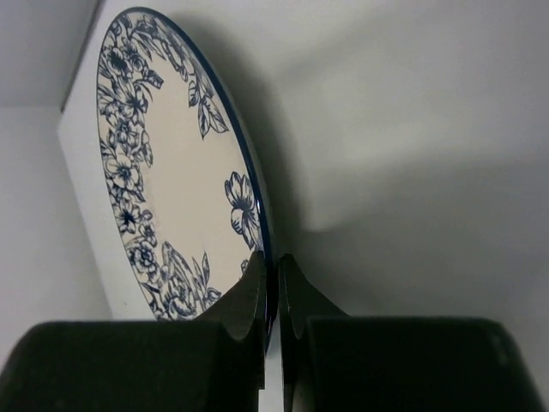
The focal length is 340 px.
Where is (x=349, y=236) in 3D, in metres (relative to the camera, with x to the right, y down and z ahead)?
(0.025, 0.010, 0.123)

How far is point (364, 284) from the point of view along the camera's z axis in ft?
0.405

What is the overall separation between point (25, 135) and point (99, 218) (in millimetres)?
272

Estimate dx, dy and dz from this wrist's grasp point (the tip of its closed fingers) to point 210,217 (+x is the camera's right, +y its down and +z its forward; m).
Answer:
(-0.037, -0.017, 0.044)

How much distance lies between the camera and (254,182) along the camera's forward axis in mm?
134

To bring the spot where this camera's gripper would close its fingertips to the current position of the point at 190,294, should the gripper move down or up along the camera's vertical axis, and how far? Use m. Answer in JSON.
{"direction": "down", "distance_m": 0.036}

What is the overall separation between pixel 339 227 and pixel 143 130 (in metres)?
0.171

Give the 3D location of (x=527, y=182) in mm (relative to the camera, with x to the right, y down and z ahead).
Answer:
(57, -6, 78)

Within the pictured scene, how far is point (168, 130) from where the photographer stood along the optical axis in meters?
0.207

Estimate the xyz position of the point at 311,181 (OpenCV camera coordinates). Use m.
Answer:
(0.012, -0.011, 0.131)

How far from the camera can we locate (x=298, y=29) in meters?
0.118

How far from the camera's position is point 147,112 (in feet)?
0.724

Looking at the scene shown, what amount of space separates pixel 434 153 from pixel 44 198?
71.5cm

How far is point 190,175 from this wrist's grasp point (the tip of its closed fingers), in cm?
8.2

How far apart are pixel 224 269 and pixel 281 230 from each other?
2.17 inches

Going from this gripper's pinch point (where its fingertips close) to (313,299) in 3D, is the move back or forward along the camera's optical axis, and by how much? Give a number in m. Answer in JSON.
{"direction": "back", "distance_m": 0.057}

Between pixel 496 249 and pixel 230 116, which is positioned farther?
pixel 230 116

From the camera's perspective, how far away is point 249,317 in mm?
79

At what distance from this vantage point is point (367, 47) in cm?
10.0

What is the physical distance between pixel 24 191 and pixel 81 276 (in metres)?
0.187

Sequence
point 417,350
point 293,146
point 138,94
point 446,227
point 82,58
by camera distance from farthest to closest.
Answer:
point 82,58 > point 138,94 > point 293,146 > point 446,227 > point 417,350

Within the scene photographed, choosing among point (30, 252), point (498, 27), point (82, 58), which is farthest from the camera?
point (30, 252)

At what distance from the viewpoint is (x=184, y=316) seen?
0.235m

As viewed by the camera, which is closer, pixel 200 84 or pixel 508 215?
pixel 508 215

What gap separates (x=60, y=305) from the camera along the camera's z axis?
2.078 feet
